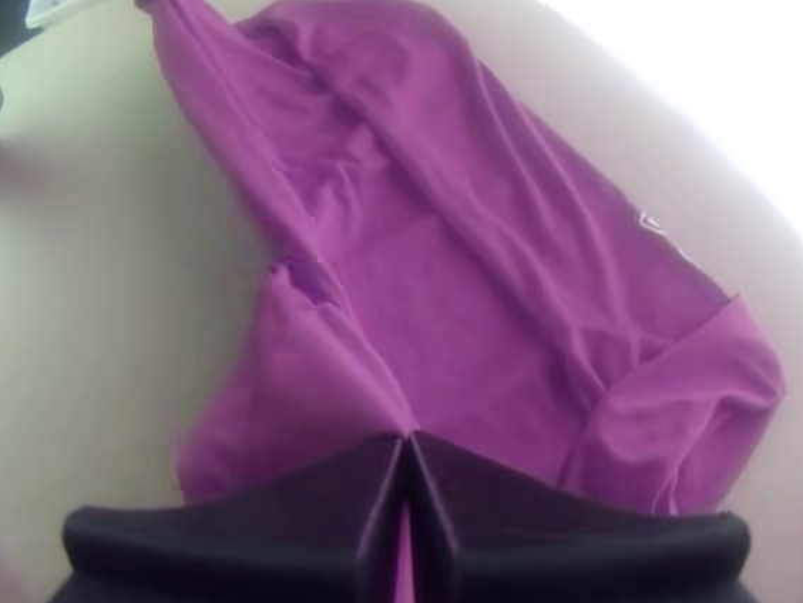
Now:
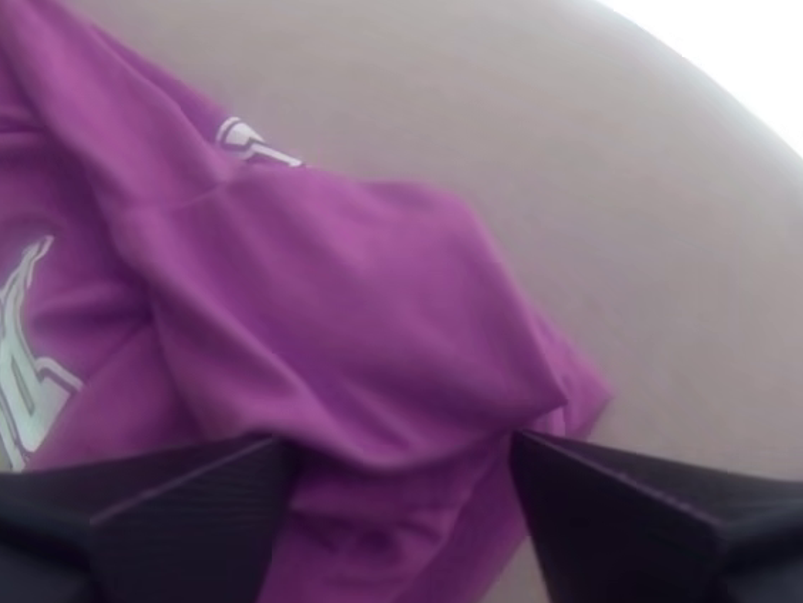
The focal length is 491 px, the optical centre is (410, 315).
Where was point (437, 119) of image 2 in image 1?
[724, 254]
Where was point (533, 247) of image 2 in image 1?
[759, 324]
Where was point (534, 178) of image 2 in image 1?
[760, 295]
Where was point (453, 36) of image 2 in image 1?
[727, 213]
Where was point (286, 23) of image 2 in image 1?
[651, 170]
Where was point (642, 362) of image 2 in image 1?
[795, 385]
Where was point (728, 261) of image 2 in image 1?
out of view
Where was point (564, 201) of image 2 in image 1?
[770, 308]
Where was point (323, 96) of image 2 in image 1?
[677, 222]
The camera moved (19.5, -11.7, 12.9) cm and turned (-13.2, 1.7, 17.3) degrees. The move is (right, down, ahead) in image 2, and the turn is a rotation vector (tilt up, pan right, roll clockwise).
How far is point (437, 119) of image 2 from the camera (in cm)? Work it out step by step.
Same point in image 1: (724, 254)
Lens distortion: too large to triangulate
Depth by eye ≈ 18.2 cm
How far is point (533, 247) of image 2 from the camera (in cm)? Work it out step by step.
Same point in image 1: (759, 324)
Lens distortion: too large to triangulate
Depth by eye ≈ 16.9 cm
